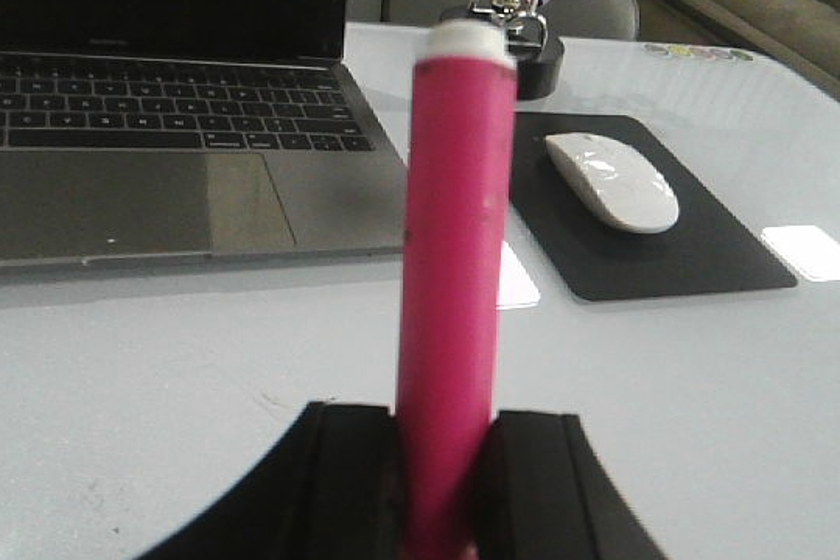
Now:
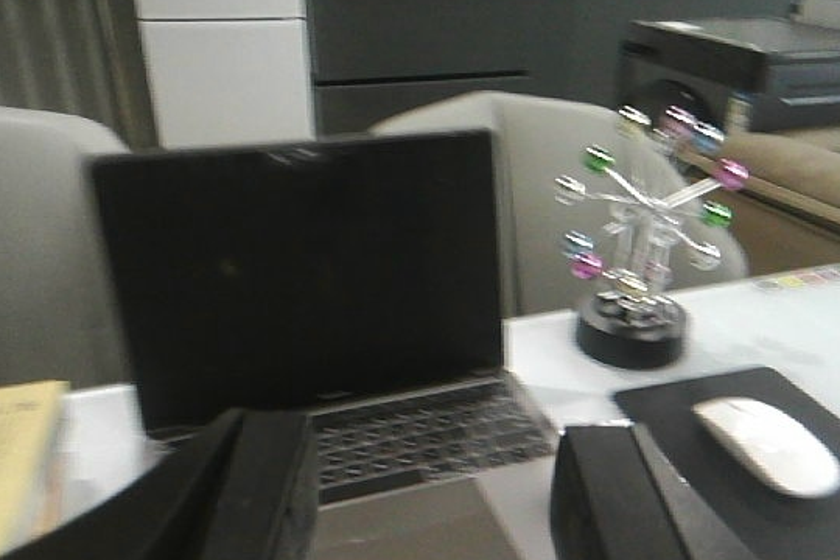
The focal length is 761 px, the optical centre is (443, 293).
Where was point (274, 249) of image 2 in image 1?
out of view
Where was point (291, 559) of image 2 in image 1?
on the gripper
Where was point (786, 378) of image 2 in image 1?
[648, 130]
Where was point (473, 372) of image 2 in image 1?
[298, 57]
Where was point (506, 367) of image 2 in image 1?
[340, 60]
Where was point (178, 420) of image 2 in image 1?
out of view
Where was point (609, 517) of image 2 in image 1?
on the gripper
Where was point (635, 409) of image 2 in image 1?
hidden
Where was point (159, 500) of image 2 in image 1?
on the gripper
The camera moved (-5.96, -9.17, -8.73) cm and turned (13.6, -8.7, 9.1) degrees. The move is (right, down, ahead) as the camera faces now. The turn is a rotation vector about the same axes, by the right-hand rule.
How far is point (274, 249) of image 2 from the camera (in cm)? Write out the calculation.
Same point in image 1: out of view, so can't triangulate
Depth ≈ 56.8 cm
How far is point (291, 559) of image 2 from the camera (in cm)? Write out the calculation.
Same point in image 1: it moves with the camera, so can't triangulate
Depth ≈ 9.5 cm
